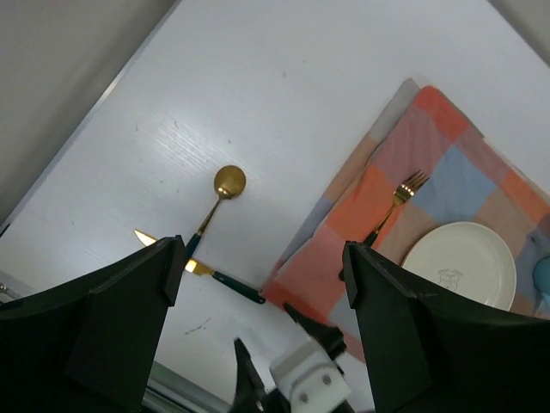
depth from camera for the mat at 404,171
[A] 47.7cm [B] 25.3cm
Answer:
A
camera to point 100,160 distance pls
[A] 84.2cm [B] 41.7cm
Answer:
B
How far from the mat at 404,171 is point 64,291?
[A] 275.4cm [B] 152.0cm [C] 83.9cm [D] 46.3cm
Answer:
D
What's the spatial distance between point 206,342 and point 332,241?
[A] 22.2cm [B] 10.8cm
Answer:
A
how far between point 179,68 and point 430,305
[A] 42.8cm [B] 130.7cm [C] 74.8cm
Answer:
A
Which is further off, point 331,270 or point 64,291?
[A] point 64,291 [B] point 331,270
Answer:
B
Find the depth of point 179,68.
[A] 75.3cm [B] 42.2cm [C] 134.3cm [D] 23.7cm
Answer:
B
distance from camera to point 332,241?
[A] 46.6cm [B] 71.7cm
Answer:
A
